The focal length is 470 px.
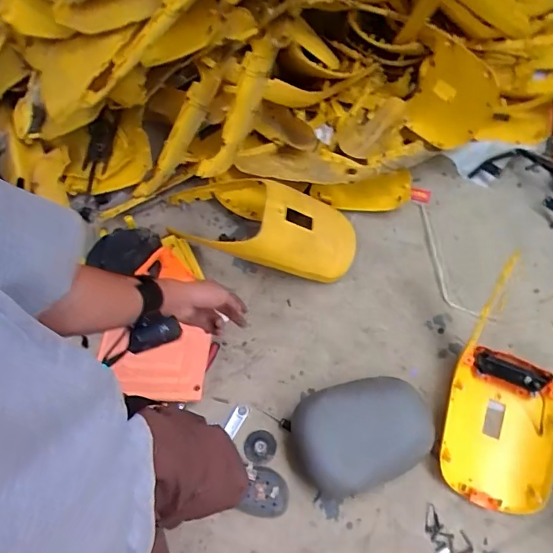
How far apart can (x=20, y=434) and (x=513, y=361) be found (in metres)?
1.29

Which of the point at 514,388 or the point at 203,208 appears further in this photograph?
the point at 203,208

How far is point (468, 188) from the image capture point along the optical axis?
1.54m

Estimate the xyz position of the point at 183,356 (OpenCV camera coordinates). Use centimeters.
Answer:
(-25.6, 22.1, 129.0)

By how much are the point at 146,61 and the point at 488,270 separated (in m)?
1.16

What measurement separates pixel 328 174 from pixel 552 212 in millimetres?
733

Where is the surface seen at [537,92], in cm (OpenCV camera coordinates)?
(85.9, -60.6, 154.1)

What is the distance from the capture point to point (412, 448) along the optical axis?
3.995 ft

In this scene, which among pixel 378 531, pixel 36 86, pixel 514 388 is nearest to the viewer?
pixel 378 531

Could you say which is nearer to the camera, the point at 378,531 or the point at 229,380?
the point at 378,531

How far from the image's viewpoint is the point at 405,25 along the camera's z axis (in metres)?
1.35

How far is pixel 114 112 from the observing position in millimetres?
1498

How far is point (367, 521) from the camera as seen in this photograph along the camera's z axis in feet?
3.87

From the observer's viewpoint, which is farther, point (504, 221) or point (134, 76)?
point (504, 221)

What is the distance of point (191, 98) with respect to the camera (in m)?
1.35

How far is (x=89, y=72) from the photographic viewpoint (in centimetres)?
130.8

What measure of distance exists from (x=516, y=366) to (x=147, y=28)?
1320 millimetres

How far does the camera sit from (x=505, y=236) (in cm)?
146.4

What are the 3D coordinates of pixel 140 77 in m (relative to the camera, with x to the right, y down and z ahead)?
(-0.378, -0.556, 1.307)

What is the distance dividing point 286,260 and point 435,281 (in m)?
0.47

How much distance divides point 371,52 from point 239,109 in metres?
0.47

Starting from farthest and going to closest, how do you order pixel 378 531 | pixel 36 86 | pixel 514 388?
pixel 36 86 → pixel 514 388 → pixel 378 531

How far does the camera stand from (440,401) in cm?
129.2
